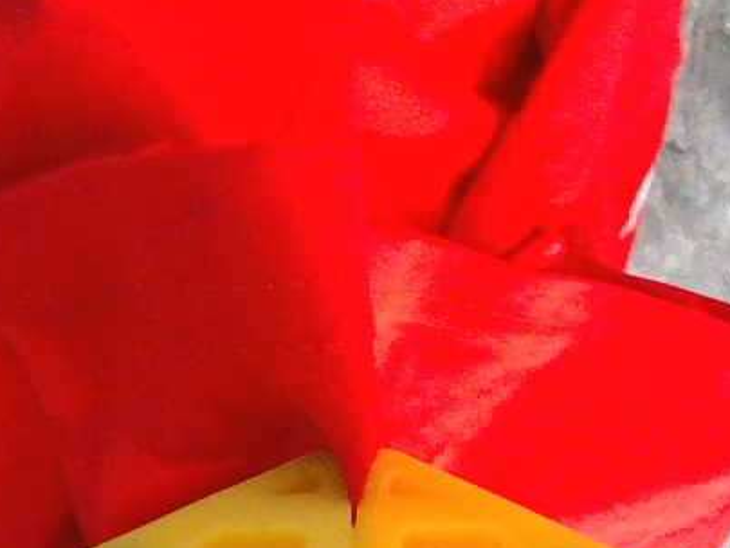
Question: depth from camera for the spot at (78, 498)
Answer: roughly 0.12 m

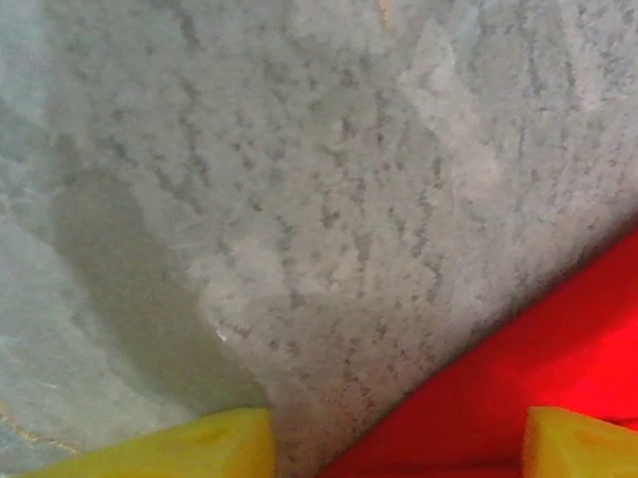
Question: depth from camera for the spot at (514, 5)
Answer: roughly 0.07 m

